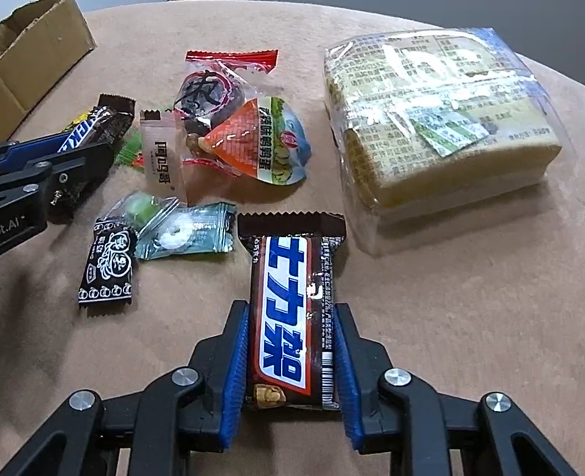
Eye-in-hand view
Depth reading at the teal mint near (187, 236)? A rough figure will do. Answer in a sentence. It's 142 mm away.
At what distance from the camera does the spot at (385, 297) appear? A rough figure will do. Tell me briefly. 128 mm or so.
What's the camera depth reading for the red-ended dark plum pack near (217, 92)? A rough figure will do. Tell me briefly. 151 mm from the camera.
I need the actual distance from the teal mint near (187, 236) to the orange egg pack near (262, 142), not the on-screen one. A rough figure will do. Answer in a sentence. It comes to 52 mm.
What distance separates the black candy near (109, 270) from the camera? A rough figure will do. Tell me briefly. Roughly 132 mm.
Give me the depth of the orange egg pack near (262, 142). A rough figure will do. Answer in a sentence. The orange egg pack near (262, 142) sits about 142 mm away.
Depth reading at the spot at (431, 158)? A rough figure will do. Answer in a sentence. The spot at (431, 158) sits about 120 mm away.
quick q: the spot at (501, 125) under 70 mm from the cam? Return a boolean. false
